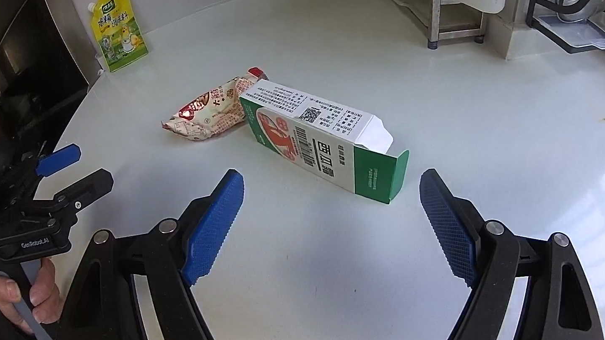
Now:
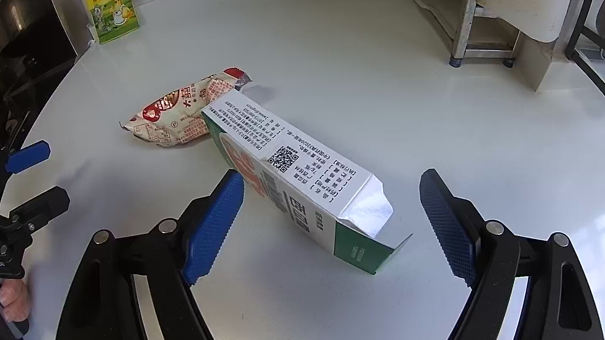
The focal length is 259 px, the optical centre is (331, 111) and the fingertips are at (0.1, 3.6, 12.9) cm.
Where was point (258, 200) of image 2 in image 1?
[289, 164]
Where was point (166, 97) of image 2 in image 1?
[198, 99]
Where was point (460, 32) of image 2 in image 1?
[431, 19]
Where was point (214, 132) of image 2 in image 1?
[250, 112]
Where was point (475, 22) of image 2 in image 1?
[443, 9]
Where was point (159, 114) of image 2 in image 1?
[193, 113]
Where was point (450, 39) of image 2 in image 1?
[426, 27]
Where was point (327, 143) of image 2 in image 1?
[339, 102]
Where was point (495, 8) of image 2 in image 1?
out of view
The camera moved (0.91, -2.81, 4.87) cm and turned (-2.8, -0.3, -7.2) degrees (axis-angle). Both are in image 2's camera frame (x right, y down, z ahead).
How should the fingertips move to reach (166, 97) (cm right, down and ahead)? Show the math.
In image 1: (198, 99)
Lens distortion: too large to triangulate
Depth ≈ 18.5 cm
Right of the camera ≈ -13.8 cm
Down from the camera ≈ -1.1 cm
Offset = (right, down, depth) - fingertips = (-13.8, -1.1, 18.5) - (0.1, 3.6, 12.9) = (-13.9, -4.7, 5.6) cm
Between the fingers? no
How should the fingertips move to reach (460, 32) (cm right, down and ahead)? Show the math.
In image 1: (431, 19)
Lens distortion: too large to triangulate
Depth ≈ 20.5 cm
Right of the camera ≈ 11.6 cm
Down from the camera ≈ -7.1 cm
Offset = (right, down, depth) - fingertips = (11.6, -7.1, 20.5) - (0.1, 3.6, 12.9) = (11.5, -10.7, 7.6) cm
Between the fingers? no
